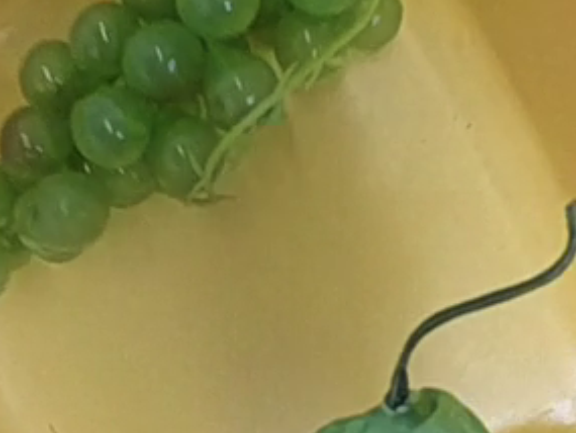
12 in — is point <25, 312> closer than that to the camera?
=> yes
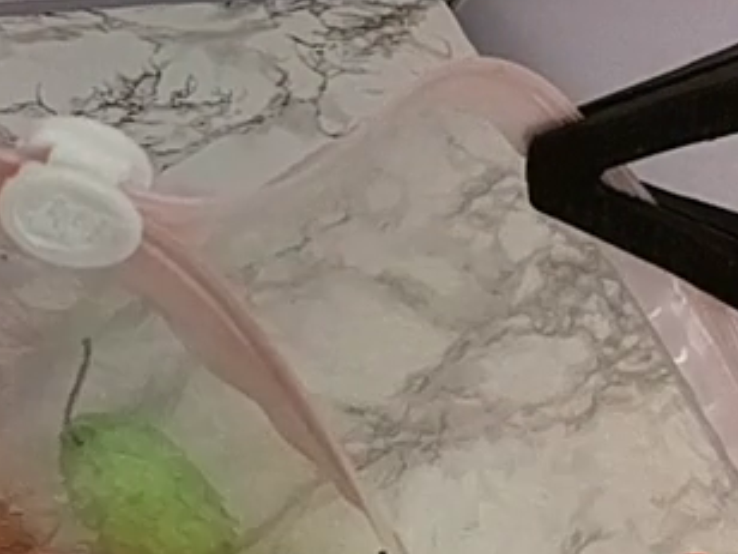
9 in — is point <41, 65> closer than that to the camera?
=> no
